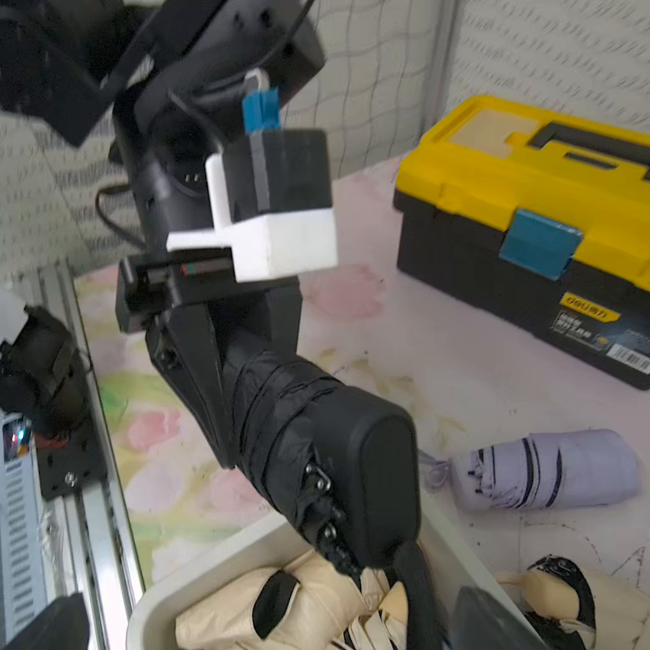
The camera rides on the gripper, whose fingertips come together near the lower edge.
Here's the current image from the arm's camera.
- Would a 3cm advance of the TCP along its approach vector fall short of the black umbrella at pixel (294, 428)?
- yes
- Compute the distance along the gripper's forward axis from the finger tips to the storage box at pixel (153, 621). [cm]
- The storage box at pixel (153, 621): 11.2cm.
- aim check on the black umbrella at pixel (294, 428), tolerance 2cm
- yes
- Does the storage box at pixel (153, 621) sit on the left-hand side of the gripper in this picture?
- yes
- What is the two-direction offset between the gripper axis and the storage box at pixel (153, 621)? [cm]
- It's 7.2cm to the left and 16.4cm down in the gripper's frame.
